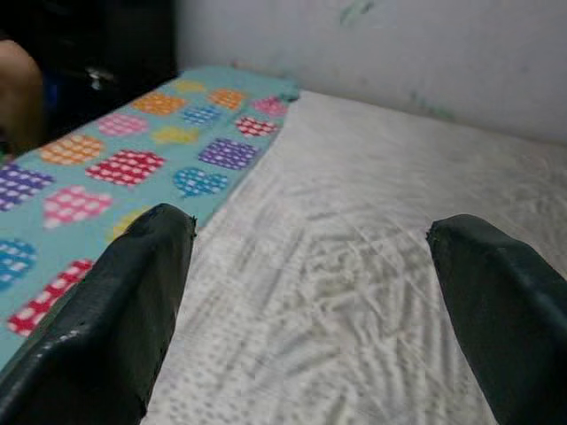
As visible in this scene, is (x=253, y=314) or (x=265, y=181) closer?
(x=253, y=314)

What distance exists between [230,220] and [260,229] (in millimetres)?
62

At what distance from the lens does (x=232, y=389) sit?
17.64 inches

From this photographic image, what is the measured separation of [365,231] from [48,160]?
2.338ft

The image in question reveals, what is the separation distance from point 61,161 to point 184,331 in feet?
1.80

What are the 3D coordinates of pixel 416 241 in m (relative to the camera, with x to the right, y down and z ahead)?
(0.267, 0.063, 0.719)

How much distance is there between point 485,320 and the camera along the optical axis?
0.252 ft

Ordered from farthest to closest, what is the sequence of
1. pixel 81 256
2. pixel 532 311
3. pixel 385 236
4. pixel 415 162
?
pixel 415 162 > pixel 385 236 > pixel 81 256 > pixel 532 311

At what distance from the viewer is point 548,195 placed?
3.042ft

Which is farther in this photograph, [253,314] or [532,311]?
[253,314]

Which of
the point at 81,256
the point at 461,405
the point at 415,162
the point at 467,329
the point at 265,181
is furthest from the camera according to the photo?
the point at 415,162

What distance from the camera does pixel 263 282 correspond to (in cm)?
59.0

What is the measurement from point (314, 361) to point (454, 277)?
0.44 metres

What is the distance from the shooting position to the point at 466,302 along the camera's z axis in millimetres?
85

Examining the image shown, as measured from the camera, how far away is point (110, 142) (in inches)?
35.22

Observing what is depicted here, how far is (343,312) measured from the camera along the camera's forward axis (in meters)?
0.56

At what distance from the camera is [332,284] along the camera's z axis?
602 mm

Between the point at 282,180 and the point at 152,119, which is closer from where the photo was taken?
the point at 282,180

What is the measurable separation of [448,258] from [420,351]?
19.29 inches

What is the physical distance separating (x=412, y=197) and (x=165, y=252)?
0.83 m

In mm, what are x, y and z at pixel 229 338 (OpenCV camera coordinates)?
(-74, 179, 503)

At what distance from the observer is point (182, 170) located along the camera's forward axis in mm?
832

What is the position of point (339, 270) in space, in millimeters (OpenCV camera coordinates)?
(99, 106, 631)
